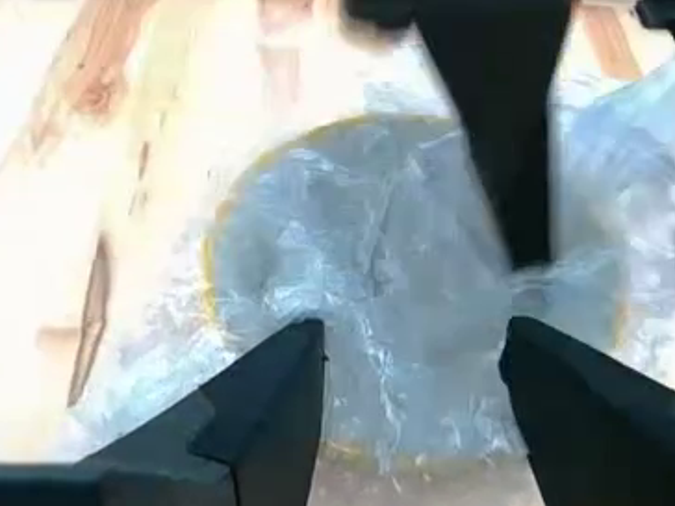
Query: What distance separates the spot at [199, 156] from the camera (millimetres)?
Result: Roughly 284 mm.
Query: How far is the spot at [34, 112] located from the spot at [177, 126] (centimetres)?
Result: Roughly 7.0 cm.
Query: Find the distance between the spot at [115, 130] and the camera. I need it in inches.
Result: Roughly 11.5 in.
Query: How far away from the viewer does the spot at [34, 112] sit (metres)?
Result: Roughly 0.297 m.
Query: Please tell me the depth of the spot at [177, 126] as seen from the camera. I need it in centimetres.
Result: Roughly 29.4 cm.
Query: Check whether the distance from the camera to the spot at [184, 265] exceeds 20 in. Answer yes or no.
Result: No.
